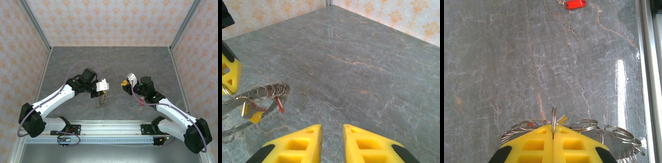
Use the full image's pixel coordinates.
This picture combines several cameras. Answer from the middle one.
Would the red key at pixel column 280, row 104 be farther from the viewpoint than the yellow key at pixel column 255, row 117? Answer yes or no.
yes
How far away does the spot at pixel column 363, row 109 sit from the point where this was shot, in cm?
approx. 30.3 centimetres
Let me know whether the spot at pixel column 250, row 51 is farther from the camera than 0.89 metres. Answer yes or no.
no
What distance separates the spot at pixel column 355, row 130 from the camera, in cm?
approx. 8.1 centimetres
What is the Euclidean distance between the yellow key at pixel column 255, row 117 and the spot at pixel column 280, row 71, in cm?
approx. 23.9 centimetres
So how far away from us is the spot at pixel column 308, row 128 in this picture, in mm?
approx. 83 millimetres
